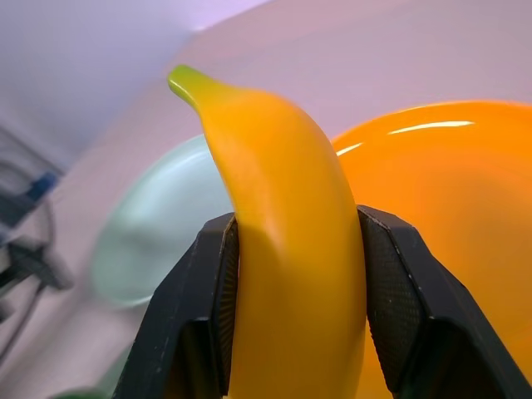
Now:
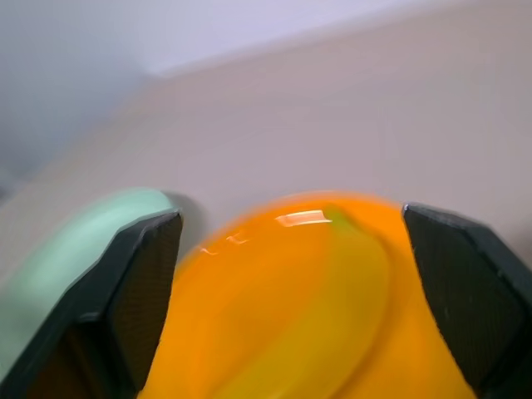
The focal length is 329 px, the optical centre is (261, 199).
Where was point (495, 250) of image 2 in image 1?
on the gripper
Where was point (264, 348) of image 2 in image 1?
hidden
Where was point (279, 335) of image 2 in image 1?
hidden
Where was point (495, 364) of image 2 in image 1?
on the gripper
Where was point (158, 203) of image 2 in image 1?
hidden
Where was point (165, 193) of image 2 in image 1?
hidden
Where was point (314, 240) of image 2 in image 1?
[412, 154]
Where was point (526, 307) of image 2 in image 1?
on the gripper
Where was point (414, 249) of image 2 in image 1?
on the gripper
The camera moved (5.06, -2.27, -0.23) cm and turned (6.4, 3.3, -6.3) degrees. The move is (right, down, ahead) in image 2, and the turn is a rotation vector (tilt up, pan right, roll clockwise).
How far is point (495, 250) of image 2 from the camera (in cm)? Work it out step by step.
Match in image 1: it moves with the camera, so can't triangulate
Estimated depth ≈ 6.7 cm
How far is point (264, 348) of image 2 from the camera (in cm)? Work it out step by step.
Match in image 1: hidden, so can't triangulate
Estimated depth ≈ 17.9 cm
